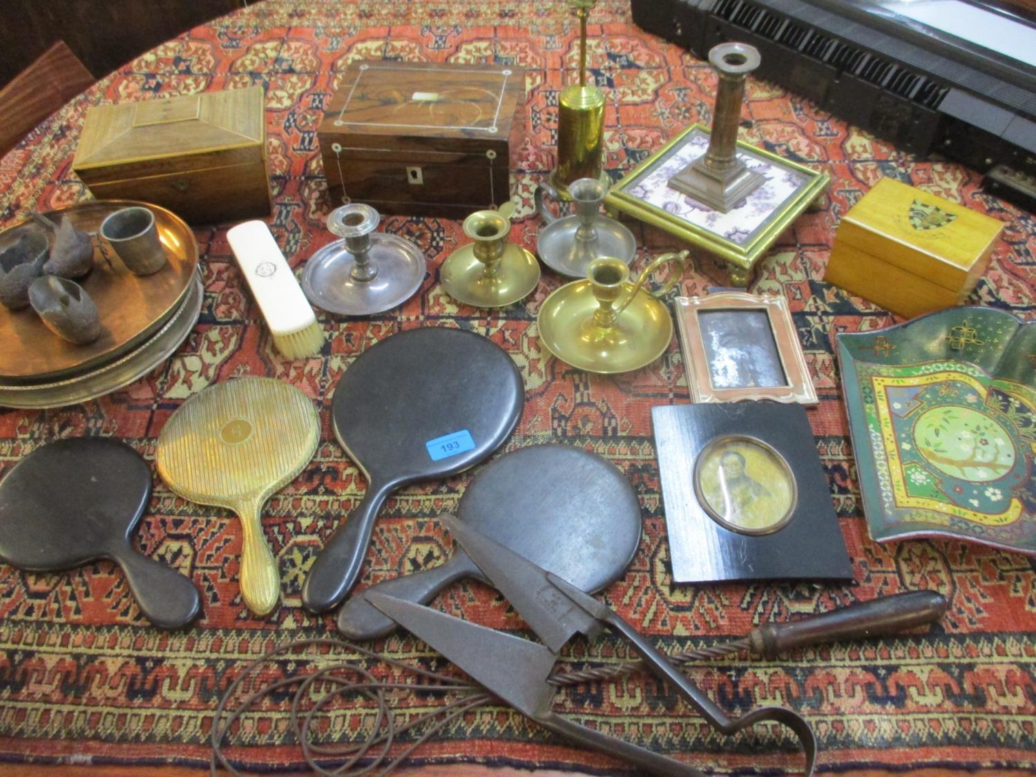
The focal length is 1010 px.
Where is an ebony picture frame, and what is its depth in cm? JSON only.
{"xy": [728, 545], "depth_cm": 82.3}
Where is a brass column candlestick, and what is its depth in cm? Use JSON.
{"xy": [721, 153], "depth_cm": 102.1}
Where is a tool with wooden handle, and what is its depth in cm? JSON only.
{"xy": [804, 631], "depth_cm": 76.5}
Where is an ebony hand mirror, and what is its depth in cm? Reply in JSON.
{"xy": [412, 431], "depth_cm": 89.2}
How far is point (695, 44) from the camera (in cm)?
130.8
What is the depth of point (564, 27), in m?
1.380
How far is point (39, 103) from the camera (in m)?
1.190
